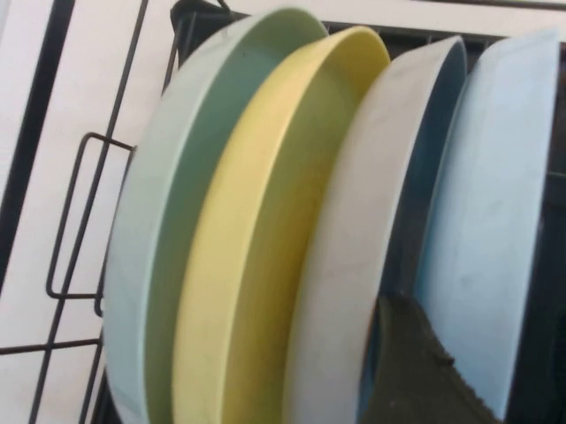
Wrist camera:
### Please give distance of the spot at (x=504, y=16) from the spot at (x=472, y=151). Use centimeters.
roughly 22.9 centimeters

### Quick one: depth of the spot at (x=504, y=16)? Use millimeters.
roughly 308 millimeters

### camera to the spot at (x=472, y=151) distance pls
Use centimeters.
roughly 12.1 centimeters

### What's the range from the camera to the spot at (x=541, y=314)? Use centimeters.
roughly 26.8 centimeters

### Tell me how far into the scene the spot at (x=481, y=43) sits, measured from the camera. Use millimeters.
roughly 300 millimeters

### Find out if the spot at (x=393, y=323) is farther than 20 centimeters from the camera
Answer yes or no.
no

